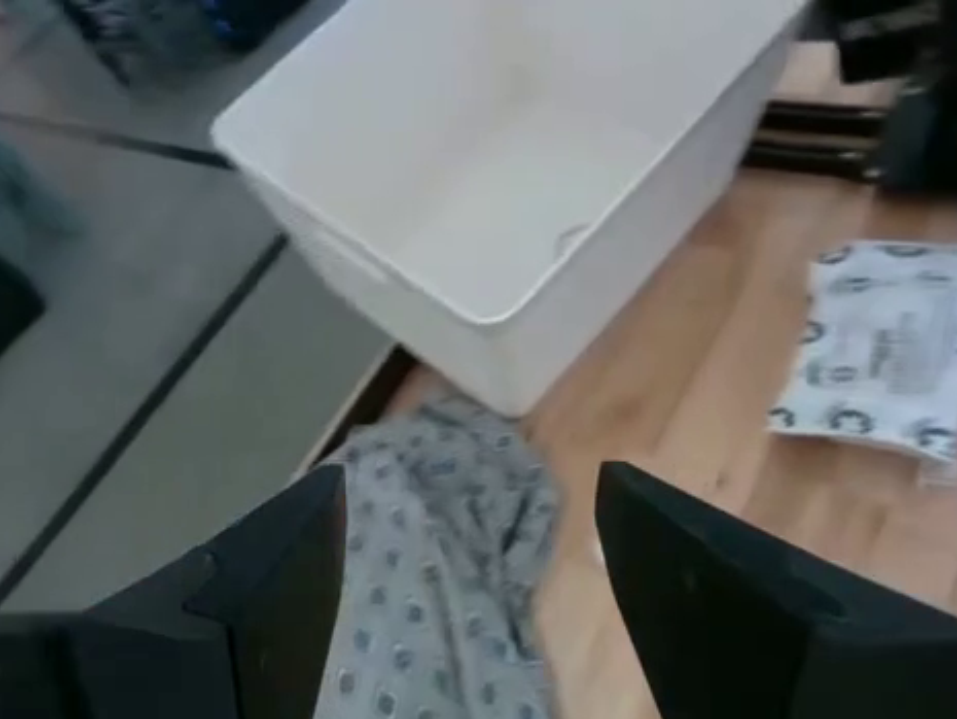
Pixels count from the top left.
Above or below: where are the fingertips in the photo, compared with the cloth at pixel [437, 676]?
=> Above.
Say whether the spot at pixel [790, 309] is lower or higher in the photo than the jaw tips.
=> Higher.
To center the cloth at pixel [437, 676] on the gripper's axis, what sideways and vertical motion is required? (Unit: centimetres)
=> Right 0.2cm / down 27.2cm.
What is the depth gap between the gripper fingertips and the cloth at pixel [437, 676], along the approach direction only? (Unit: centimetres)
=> Approx. 24.1cm.
